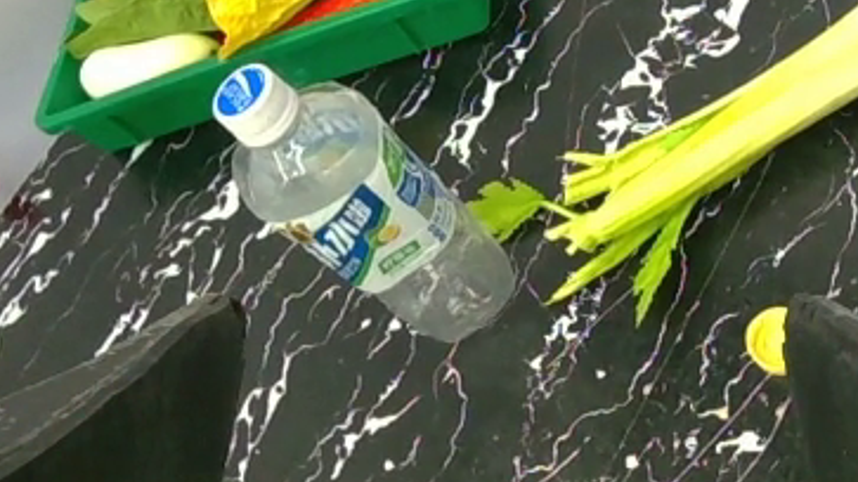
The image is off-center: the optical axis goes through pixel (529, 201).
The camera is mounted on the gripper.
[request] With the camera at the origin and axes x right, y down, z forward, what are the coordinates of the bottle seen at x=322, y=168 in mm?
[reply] (-87, -14, 392)
